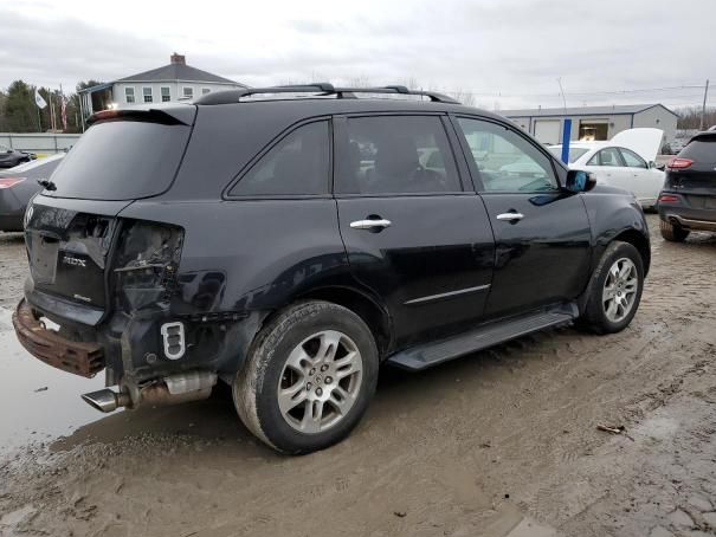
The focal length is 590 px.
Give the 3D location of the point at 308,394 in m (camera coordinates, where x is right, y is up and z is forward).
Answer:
(-0.26, -0.66, 3.10)

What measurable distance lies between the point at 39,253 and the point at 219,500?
5.52 feet

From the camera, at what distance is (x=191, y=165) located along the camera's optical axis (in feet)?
9.40

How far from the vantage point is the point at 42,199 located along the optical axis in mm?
3323

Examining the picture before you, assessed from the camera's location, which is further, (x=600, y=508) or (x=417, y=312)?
(x=417, y=312)

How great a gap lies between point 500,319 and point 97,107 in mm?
66745

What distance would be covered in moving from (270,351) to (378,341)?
0.81m

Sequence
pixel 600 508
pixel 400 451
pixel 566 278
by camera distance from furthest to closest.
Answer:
pixel 566 278 → pixel 400 451 → pixel 600 508

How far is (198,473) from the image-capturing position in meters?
3.02

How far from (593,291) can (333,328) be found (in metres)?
2.58

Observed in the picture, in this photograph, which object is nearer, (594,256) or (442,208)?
(442,208)

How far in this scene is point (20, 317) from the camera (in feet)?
11.2

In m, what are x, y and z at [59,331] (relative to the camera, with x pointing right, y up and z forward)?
(-1.56, -0.33, 3.08)

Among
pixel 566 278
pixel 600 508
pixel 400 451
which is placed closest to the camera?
pixel 600 508

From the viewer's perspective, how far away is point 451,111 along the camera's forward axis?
12.8 ft

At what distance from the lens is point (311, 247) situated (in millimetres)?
3003

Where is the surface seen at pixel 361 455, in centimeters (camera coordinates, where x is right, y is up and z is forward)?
(2, -100, 317)

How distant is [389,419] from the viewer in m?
3.59

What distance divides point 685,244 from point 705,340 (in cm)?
519

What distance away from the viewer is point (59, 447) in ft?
10.8

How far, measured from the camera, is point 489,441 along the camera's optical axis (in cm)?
331

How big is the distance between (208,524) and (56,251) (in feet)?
5.23

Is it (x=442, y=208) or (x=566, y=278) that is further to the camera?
(x=566, y=278)
